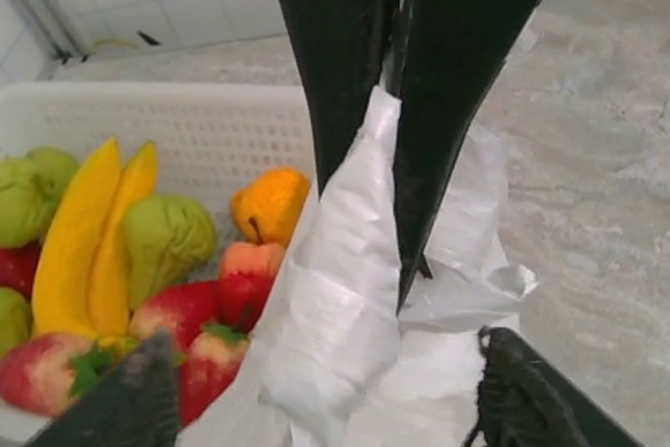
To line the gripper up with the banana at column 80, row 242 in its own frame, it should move 17.7 centimetres left and 19.9 centimetres down.
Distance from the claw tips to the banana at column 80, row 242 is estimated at 40.5 centimetres.
